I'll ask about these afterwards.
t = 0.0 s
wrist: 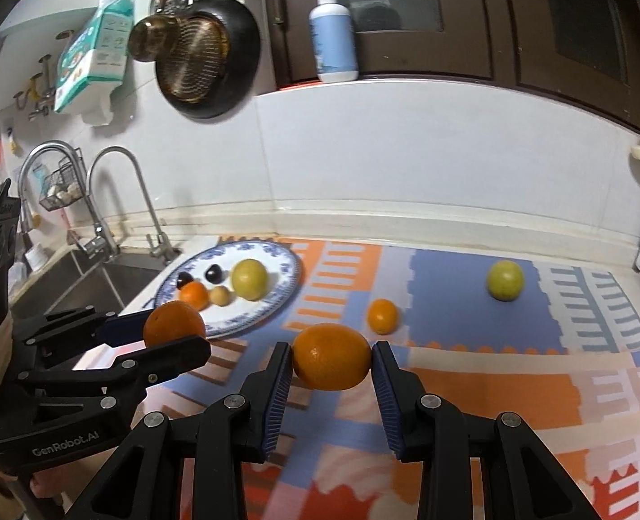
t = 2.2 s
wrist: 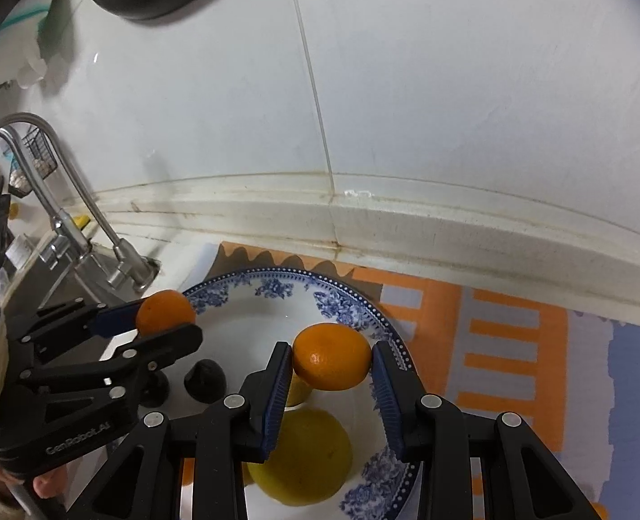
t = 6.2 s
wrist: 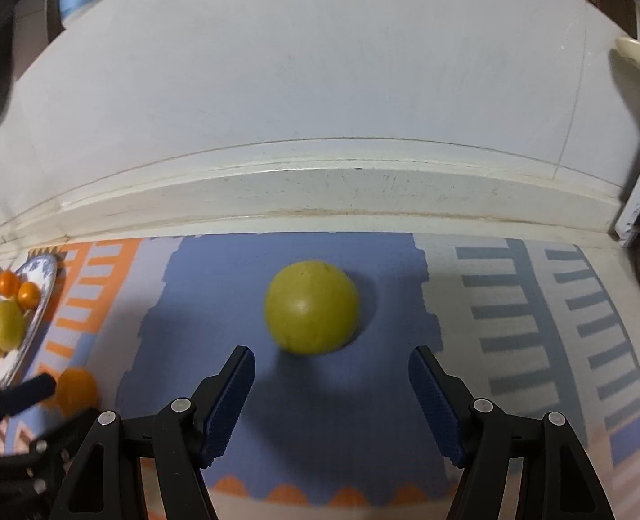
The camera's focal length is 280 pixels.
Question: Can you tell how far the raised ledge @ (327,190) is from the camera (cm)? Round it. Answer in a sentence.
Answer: In camera coordinates, the raised ledge @ (327,190) has a depth of 22 cm.

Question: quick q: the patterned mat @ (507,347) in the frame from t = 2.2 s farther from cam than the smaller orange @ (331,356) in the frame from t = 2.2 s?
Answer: yes

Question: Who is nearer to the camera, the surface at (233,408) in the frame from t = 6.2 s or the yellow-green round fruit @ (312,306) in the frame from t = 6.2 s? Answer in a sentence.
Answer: From the camera's viewpoint, the closer of the surface at (233,408) in the frame from t = 6.2 s and the yellow-green round fruit @ (312,306) in the frame from t = 6.2 s is the surface at (233,408) in the frame from t = 6.2 s.

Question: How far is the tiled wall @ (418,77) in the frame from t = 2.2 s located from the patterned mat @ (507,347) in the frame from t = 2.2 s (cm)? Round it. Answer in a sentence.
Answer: In the real scene, the tiled wall @ (418,77) in the frame from t = 2.2 s and the patterned mat @ (507,347) in the frame from t = 2.2 s are separated by 17 cm, point to point.

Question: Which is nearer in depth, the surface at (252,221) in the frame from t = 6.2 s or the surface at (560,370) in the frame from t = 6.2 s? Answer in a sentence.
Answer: The surface at (252,221) in the frame from t = 6.2 s and the surface at (560,370) in the frame from t = 6.2 s differ in depth, and the closer of them is the surface at (560,370) in the frame from t = 6.2 s.

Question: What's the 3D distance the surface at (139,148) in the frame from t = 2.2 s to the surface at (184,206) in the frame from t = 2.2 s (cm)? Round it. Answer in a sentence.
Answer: A string stretched from the surface at (139,148) in the frame from t = 2.2 s to the surface at (184,206) in the frame from t = 2.2 s would measure 10 cm.

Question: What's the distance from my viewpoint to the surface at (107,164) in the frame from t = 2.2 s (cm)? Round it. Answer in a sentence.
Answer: From the lens, the surface at (107,164) in the frame from t = 2.2 s is about 31 cm away.

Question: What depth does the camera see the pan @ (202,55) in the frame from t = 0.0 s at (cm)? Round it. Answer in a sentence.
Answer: The pan @ (202,55) in the frame from t = 0.0 s lies at roughly 31 cm from the camera.

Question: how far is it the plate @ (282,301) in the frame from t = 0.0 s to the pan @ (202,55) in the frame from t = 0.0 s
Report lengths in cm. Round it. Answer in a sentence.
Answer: Between the plate @ (282,301) in the frame from t = 0.0 s and the pan @ (202,55) in the frame from t = 0.0 s, the distance is 38 cm.

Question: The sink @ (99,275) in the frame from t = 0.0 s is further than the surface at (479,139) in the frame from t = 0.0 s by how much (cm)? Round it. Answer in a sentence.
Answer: The distance from the camera to the sink @ (99,275) in the frame from t = 0.0 s minus the distance to the surface at (479,139) in the frame from t = 0.0 s comes out to 22 cm.

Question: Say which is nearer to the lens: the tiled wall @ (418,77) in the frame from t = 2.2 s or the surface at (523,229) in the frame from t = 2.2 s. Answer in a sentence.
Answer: Looking at the tiled wall @ (418,77) in the frame from t = 2.2 s and the surface at (523,229) in the frame from t = 2.2 s, what sits nearer the lens is the tiled wall @ (418,77) in the frame from t = 2.2 s.

